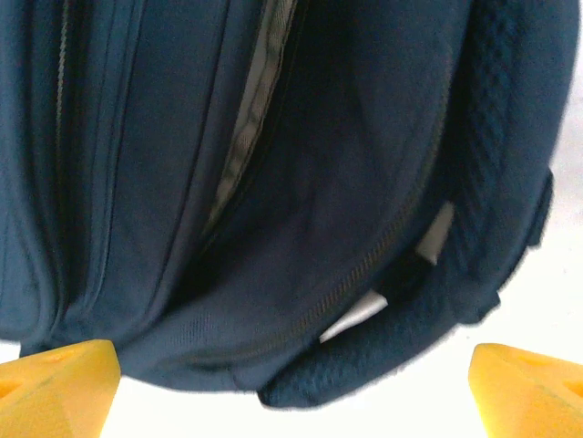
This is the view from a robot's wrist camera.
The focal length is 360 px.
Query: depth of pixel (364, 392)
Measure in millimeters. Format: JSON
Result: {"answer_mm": 163}
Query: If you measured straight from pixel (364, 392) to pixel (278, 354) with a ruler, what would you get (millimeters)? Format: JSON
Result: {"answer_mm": 79}
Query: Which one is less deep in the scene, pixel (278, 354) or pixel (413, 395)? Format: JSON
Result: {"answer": "pixel (278, 354)"}
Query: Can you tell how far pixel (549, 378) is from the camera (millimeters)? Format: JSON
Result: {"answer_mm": 71}
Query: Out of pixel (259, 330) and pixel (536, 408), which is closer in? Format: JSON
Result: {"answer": "pixel (536, 408)"}
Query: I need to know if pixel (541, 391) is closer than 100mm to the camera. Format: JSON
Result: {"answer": true}
